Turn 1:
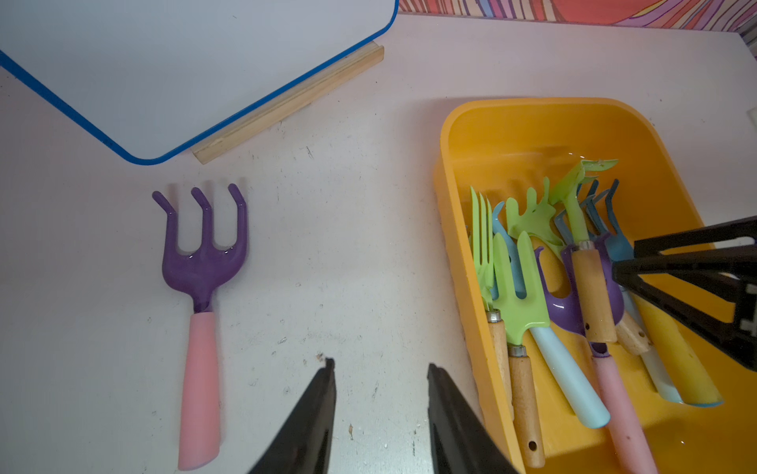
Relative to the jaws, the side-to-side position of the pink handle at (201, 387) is 137 mm left.
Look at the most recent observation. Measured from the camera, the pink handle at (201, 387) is 204 mm away.
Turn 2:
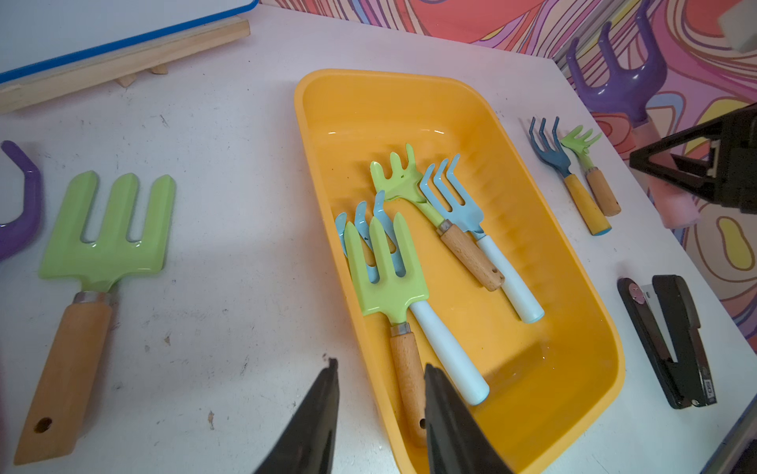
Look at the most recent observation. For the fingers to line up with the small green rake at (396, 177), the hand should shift 20 mm right.
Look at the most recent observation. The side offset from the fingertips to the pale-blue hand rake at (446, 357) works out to 62 mm right.
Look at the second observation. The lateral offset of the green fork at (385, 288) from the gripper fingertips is 6 mm right.
